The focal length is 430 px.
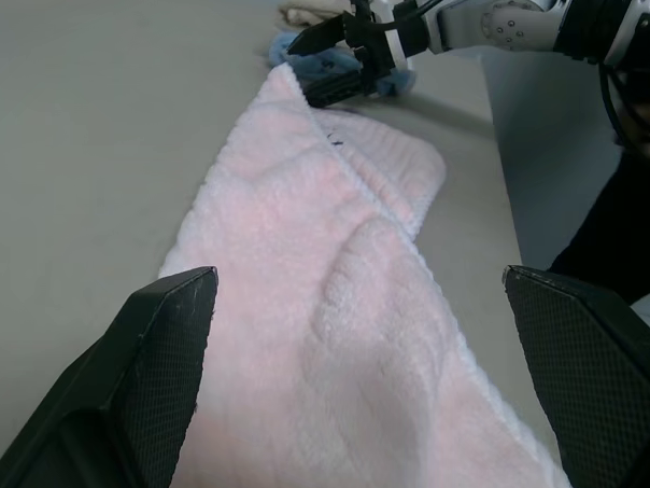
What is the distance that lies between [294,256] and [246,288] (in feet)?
0.113

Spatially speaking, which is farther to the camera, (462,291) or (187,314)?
(462,291)

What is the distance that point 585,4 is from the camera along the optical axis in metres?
0.300

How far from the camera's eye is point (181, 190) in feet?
0.877

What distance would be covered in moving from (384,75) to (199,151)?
189 mm

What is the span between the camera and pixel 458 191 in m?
0.337

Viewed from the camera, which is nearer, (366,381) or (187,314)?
(187,314)

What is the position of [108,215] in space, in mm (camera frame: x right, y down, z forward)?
(-120, -16, 233)

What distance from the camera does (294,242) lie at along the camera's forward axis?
9.30 inches

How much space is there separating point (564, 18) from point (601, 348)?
33.1 centimetres

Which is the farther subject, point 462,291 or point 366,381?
point 462,291

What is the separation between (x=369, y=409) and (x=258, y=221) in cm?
12.5

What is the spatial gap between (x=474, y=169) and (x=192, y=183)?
0.241m

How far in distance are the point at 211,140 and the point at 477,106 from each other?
34.3 centimetres

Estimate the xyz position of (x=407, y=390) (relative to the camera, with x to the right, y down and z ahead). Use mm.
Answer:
(34, 60, 174)

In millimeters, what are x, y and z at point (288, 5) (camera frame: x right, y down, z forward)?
(-40, -263, 465)

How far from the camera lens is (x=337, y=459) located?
5.81 inches

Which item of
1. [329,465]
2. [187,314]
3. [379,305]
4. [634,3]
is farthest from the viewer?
[634,3]

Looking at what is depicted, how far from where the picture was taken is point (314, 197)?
26.9 cm

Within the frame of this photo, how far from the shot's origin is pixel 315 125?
35.0 centimetres

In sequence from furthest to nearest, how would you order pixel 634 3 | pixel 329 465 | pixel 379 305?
pixel 634 3
pixel 379 305
pixel 329 465

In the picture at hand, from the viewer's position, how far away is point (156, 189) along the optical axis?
0.262 m

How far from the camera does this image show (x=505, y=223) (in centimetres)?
31.3
